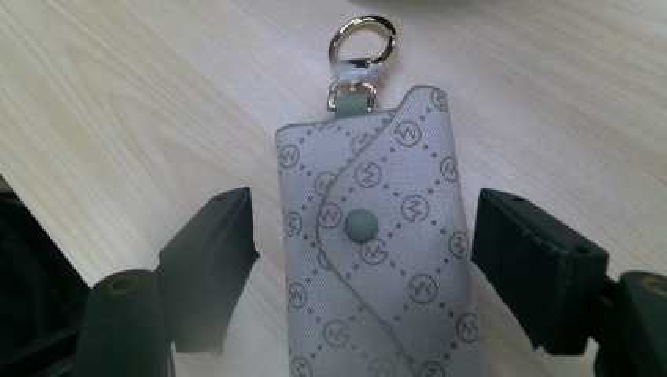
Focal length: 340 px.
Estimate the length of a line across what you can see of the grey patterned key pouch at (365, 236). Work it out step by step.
Physical span ≈ 6.1 cm
Endpoints: (284, 241), (465, 230)
Span in pixels = √((465 − 284)² + (241 − 230)²) = 181 px
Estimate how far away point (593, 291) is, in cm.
6.5
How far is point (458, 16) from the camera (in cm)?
13.9
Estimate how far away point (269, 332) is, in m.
0.137
